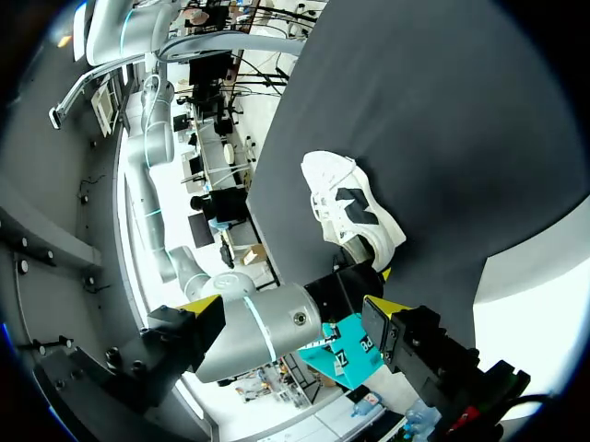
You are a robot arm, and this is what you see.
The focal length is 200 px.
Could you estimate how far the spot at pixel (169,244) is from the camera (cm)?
approximately 297.0 centimeters
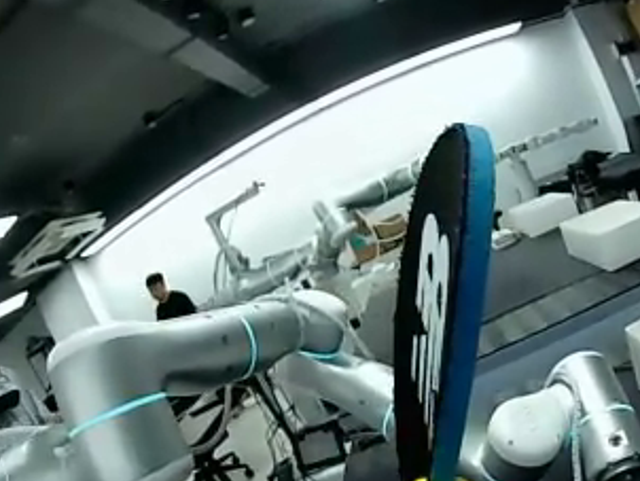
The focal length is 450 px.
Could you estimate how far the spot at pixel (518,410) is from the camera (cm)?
approximately 49.1 centimeters
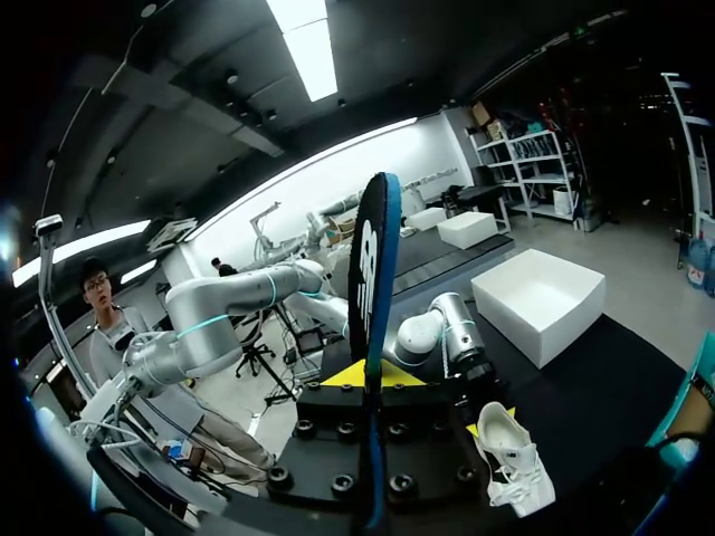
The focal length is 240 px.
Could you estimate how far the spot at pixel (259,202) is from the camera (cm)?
approximately 425.7 centimeters
